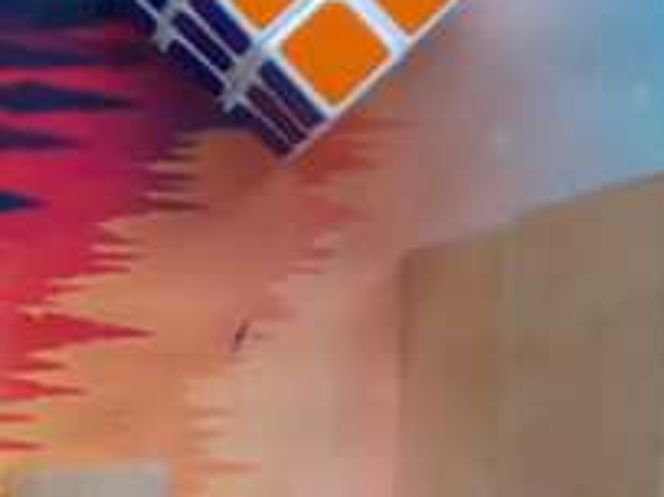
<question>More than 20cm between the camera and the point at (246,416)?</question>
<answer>yes</answer>
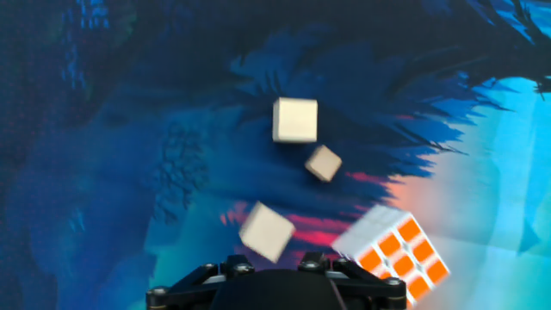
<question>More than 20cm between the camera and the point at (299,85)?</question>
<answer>yes</answer>
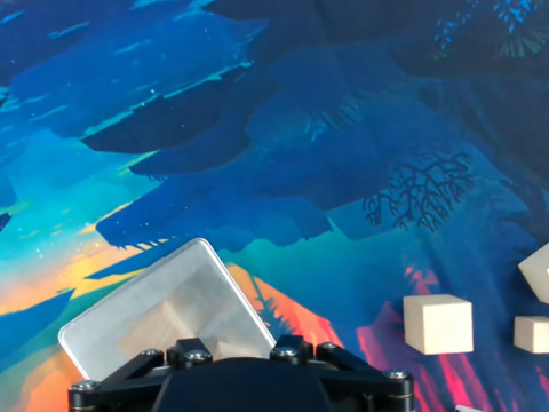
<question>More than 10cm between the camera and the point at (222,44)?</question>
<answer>yes</answer>
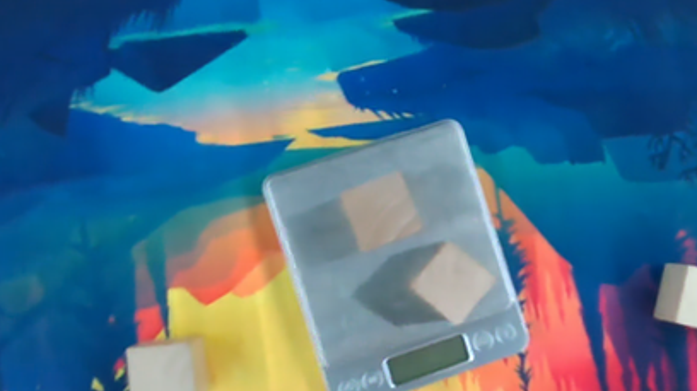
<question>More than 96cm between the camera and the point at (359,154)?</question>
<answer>no</answer>
